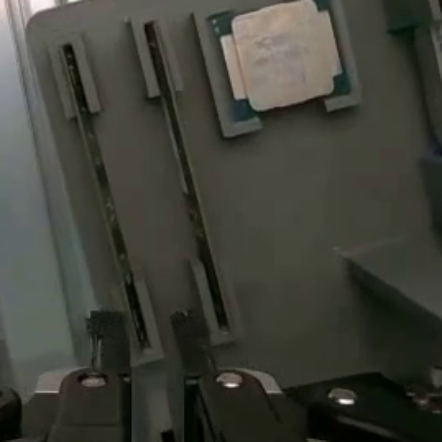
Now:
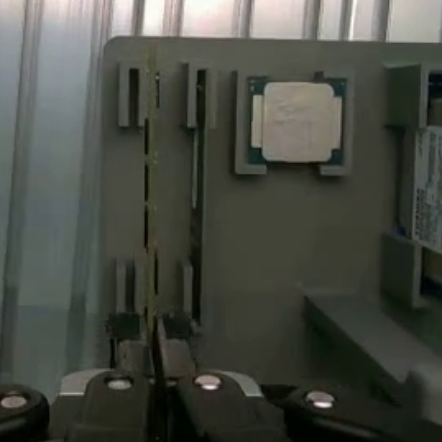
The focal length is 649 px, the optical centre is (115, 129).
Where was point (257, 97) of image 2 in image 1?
[225, 39]
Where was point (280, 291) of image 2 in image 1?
[316, 262]
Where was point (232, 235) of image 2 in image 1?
[241, 212]
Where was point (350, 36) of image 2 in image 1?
out of view
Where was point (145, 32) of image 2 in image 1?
out of view
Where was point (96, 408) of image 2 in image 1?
on the gripper
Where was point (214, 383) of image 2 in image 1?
on the gripper
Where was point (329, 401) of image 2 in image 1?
on the gripper
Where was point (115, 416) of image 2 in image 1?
on the gripper
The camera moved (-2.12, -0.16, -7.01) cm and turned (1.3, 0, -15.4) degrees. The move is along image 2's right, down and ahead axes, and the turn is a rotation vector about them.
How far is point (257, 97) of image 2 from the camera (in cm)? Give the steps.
In image 1: (225, 39)
Lens distortion: small
Without the rotation = (225, 39) rotated by (-1.3, 0, 15.4) degrees = (243, 86)
Shift in x = 243 − 257 = -14 px
Pixels from centre = 243 − 115 = 128 px
Depth = (focal length × move right − pixels from centre × move ahead) / shift = (649 × (-2.12) − 128 × (-7.01)) / (-14) = (-1375.88 − (-897.28)) / (-14) = -478.6 / (-14) = 34.2 cm
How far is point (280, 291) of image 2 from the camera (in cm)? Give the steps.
In image 1: (316, 262)
Lens distortion: small
Without the rotation = (316, 262) rotated by (-1.3, 0, 15.4) degrees = (272, 326)
Shift in y = 326 − 291 = 35 px
Pixels from centre = 326 − 129 = 197 px
Depth = (focal length × move down − pixels from centre × move ahead) / shift = (649 × (-0.16) − 197 × (-7.01)) / 35 = (-103.84 − (-1380.97)) / 35 = 1277.13 / 35 = 36.5 cm
